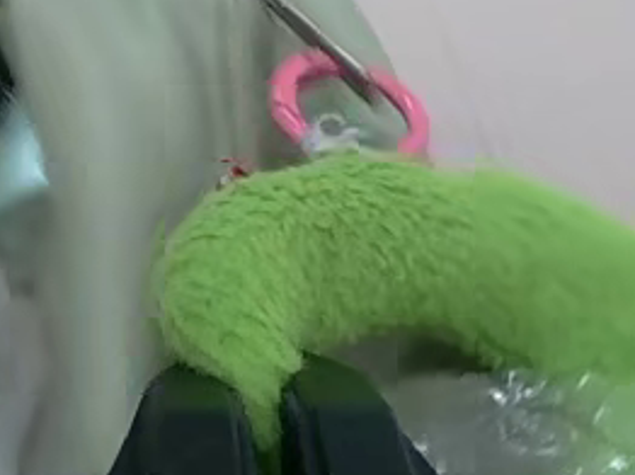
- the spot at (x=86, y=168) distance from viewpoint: 121 mm
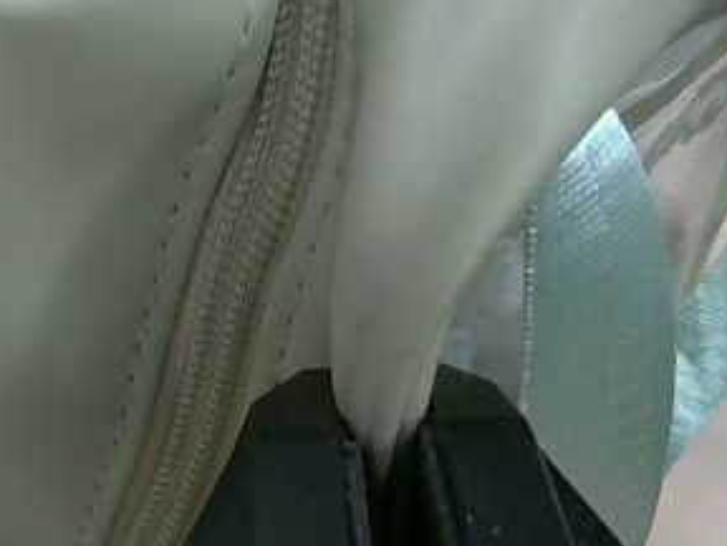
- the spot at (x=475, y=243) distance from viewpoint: 87 mm
